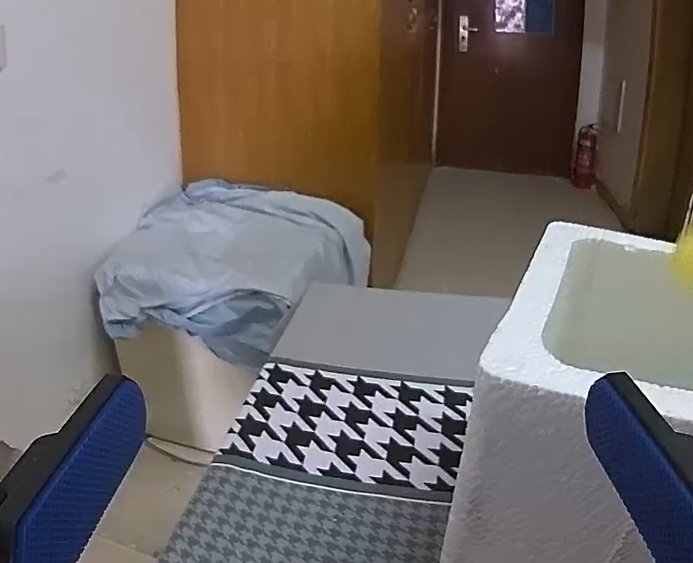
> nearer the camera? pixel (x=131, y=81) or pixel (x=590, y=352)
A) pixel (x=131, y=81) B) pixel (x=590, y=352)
B
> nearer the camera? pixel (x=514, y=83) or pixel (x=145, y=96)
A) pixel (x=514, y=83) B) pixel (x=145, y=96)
B
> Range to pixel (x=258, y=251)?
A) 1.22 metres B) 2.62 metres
A
